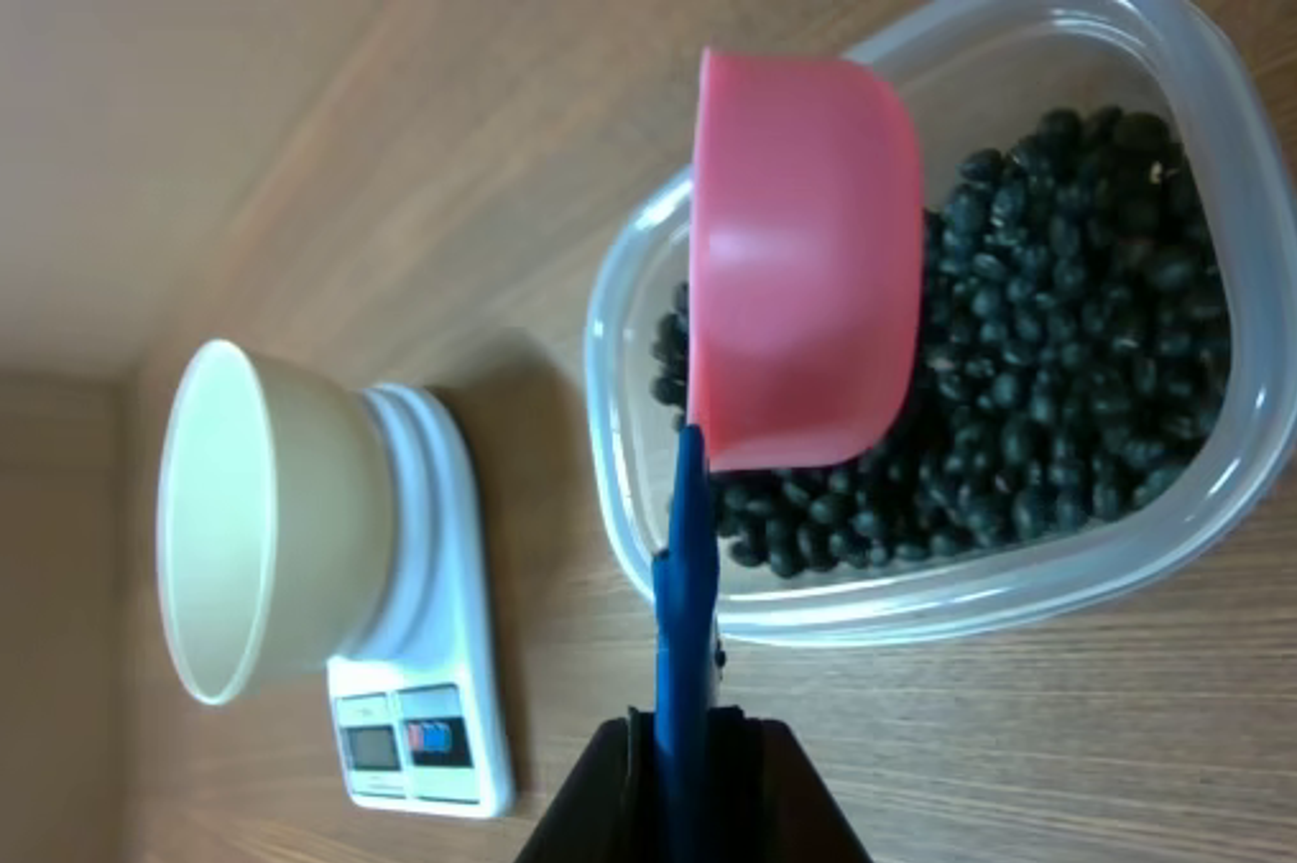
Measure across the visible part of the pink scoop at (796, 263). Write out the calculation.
True span: about 3.6 cm
Edge pixels: (691, 259), (921, 269)
Span in the image = sqrt((921 - 691)^2 + (269 - 259)^2) = 230 px
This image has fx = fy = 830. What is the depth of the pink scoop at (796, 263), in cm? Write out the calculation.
Distance = focal length * true span / span in the image = 830 * 3.6 / 230 = 13.0 cm
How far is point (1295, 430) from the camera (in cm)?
12.2
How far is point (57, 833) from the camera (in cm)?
90.7
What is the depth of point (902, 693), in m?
0.243
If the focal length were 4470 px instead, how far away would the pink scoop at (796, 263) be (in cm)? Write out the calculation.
Distance = focal length * true span / span in the image = 4470 * 3.6 / 230 = 70.0 cm
